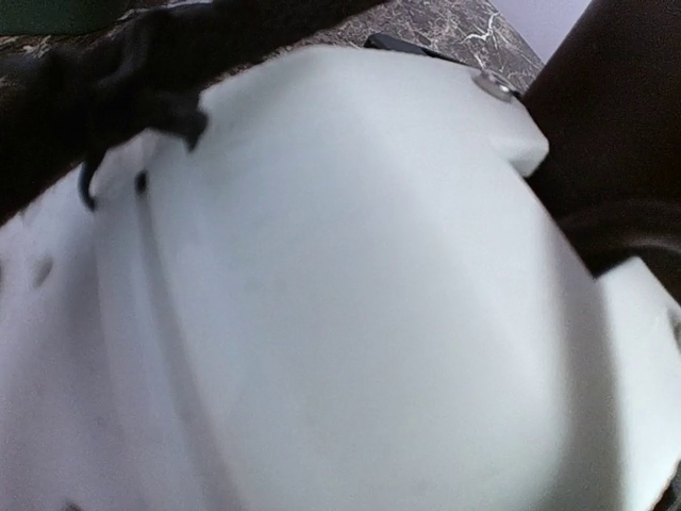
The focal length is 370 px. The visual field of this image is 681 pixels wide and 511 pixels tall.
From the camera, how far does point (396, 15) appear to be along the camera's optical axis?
246mm

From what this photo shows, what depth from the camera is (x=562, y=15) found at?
404mm

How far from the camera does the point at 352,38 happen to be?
206mm

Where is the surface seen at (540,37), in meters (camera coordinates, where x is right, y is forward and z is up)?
(0.310, 0.413, 0.325)

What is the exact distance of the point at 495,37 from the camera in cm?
34.5

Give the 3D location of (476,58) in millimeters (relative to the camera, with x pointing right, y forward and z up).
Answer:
(136, 290, 186)

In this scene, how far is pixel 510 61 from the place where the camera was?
0.34m

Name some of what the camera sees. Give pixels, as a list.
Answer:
- white arm casing (341,298)

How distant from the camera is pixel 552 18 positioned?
0.41m

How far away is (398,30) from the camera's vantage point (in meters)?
0.24

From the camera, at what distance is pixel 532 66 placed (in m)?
0.38
